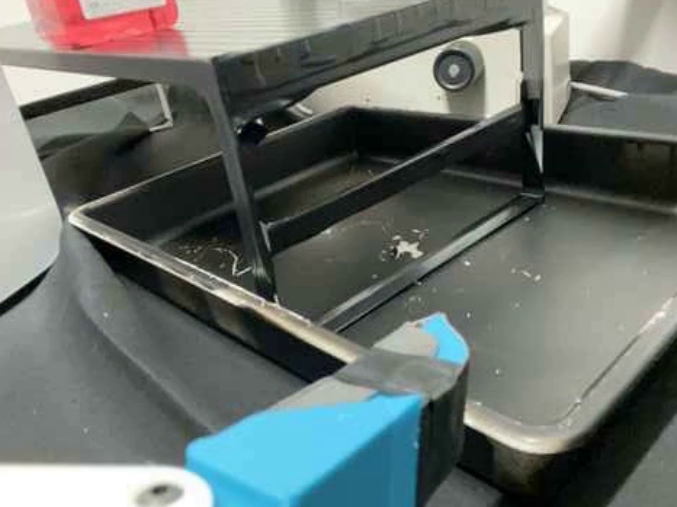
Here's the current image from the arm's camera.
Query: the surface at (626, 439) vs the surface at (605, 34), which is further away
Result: The surface at (605, 34).
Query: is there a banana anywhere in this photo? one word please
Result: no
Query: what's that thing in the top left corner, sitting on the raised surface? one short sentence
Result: it's a clear container that looks pinkish red.
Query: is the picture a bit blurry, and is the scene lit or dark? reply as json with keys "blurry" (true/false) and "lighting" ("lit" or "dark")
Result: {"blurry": true, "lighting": "lit"}
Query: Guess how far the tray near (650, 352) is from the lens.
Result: 22.8cm.
